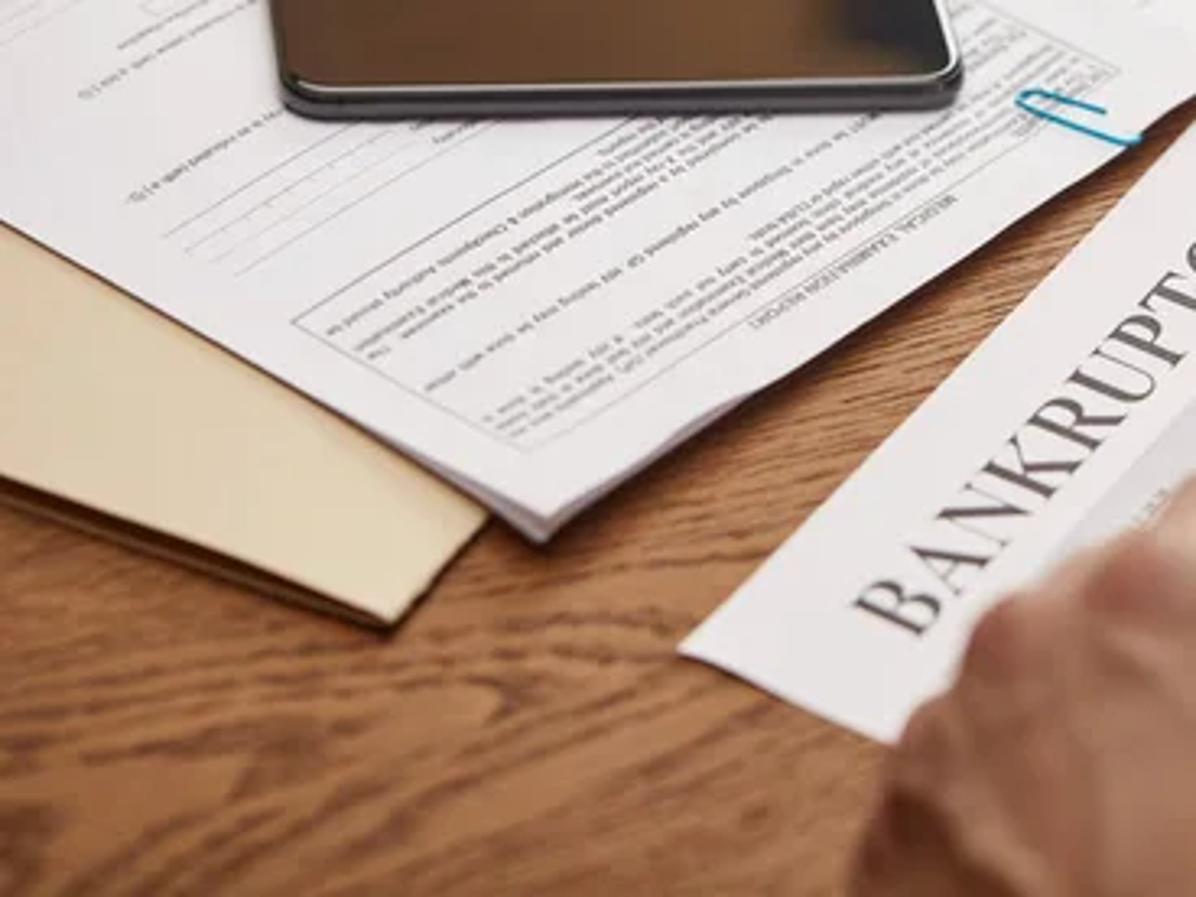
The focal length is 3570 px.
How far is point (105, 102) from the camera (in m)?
0.715
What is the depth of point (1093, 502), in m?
0.656
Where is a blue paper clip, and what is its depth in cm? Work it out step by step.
Position in the image: (1067, 121)
Endpoints: (1018, 95), (1142, 141)
Apparent span = √((1142 − 1018)² + (141 − 95)²) = 132 px
Real span ≈ 2.7 cm
Depth = focal length × real span / apparent span = 3570 × 2.7 / 132 = 73.0 cm
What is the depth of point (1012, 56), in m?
0.746
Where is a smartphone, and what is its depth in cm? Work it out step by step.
Position in the image: (602, 14)
Endpoints: (271, 14), (947, 21)
Apparent span = √((947 − 271)² + (21 − 14)²) = 676 px
Real span ≈ 13.8 cm
Depth = focal length × real span / apparent span = 3570 × 13.8 / 676 = 72.9 cm
